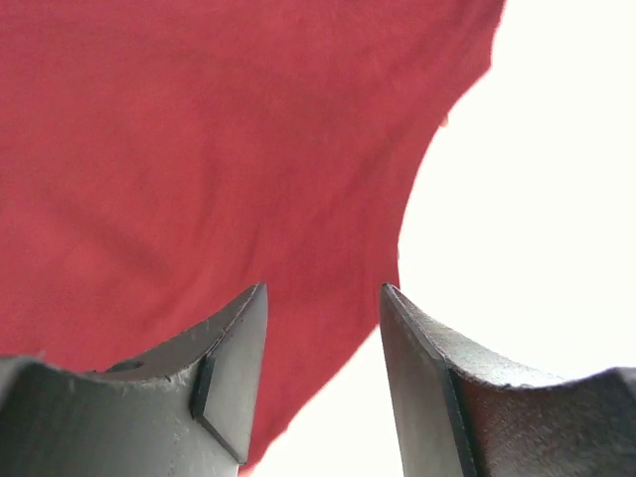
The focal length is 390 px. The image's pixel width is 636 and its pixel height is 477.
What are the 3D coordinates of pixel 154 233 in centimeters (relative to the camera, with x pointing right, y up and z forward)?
(-9.9, 0.7, 22.6)

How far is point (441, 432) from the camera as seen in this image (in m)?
0.07

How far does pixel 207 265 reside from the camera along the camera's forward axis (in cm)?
23.6

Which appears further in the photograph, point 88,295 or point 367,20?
point 88,295

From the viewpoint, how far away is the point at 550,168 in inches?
9.56

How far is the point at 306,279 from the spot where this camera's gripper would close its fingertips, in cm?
9.7

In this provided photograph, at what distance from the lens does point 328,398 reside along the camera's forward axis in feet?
0.94

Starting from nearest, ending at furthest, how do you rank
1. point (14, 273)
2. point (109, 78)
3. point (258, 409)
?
point (109, 78) < point (14, 273) < point (258, 409)

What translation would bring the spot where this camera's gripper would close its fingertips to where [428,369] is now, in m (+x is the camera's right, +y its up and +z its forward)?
(0.022, -0.007, -0.071)

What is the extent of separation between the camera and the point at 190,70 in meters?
0.20

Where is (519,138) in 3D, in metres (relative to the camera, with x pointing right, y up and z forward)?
(0.117, 0.064, 0.234)

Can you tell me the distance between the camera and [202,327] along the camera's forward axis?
98mm

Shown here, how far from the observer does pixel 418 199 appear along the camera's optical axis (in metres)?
0.24

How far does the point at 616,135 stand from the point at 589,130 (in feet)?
0.06

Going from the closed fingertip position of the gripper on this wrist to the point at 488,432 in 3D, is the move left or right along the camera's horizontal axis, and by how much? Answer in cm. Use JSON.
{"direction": "right", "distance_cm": 2.5}

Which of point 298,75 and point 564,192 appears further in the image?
point 564,192

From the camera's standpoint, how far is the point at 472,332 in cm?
28.0

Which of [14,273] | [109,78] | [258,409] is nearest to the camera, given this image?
[109,78]

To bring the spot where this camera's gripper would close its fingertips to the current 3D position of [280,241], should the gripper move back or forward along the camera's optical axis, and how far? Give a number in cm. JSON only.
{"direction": "forward", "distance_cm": 8.8}

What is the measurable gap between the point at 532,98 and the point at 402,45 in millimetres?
85

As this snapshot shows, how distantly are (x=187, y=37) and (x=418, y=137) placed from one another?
0.445 ft

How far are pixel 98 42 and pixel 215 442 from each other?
204 mm

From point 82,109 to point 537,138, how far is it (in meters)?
0.26

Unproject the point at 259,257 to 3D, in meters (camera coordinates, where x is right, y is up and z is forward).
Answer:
(-0.040, -0.008, 0.237)

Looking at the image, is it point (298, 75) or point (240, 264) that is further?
point (240, 264)

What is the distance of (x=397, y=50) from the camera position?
20.8 cm

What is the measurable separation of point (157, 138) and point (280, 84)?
73 mm
